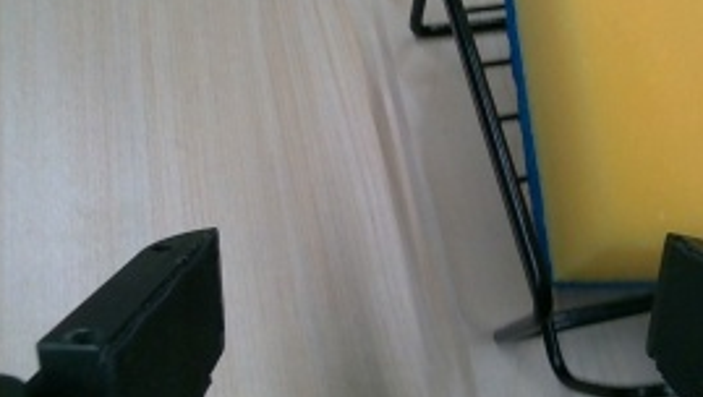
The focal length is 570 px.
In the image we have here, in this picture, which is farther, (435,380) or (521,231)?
(435,380)

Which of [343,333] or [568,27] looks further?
[343,333]

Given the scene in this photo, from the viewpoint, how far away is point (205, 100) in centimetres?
18.4

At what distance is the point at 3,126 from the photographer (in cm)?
17.8

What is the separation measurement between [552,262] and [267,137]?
96 millimetres

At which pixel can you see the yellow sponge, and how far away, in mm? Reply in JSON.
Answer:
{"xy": [696, 74], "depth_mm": 119}

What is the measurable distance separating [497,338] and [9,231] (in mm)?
143

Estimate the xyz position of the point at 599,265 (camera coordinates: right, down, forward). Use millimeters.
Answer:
(52, 14, 115)

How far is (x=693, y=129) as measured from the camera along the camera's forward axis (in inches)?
4.48

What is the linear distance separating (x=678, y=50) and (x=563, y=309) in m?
0.078

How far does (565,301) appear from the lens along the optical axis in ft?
0.541

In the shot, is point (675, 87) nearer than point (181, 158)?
Yes

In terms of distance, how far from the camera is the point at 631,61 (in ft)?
0.394

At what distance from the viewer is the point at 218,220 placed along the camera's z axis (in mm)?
170

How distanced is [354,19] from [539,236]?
106 millimetres

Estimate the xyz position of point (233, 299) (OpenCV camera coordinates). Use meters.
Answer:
(-0.033, 0.029, 0.162)

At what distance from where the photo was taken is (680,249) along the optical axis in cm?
8.1

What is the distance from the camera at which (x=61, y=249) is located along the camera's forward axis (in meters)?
0.165
